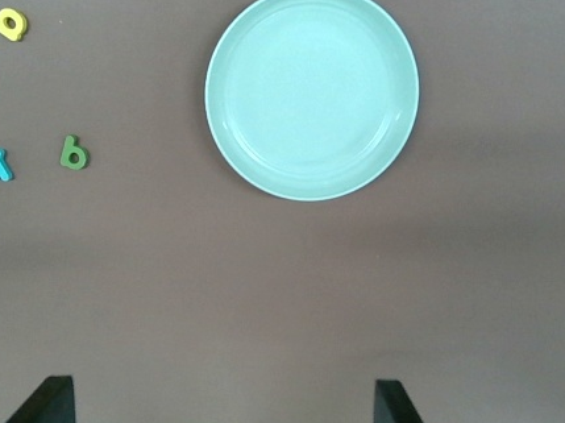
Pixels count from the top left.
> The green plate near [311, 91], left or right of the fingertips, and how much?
2.4 in to the right
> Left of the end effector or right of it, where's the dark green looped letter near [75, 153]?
left
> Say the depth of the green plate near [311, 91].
~19.3 in
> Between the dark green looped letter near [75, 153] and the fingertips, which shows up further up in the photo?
the dark green looped letter near [75, 153]
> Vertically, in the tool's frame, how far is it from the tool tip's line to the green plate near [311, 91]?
5.1 in up
